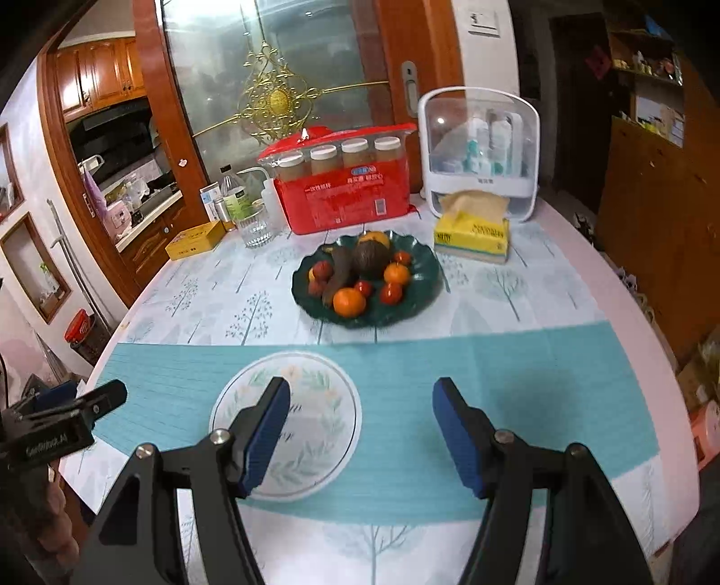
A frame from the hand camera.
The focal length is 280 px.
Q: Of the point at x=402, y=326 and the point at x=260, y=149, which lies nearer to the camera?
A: the point at x=402, y=326
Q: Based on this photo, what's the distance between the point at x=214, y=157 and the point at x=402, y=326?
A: 770 mm
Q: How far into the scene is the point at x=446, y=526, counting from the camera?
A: 191 mm
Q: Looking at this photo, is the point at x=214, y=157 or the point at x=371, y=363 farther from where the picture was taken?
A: the point at x=214, y=157
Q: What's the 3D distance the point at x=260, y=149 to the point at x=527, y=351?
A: 819 mm
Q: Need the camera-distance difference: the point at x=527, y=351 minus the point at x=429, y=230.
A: -245 mm
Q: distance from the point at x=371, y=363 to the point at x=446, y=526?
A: 217 mm
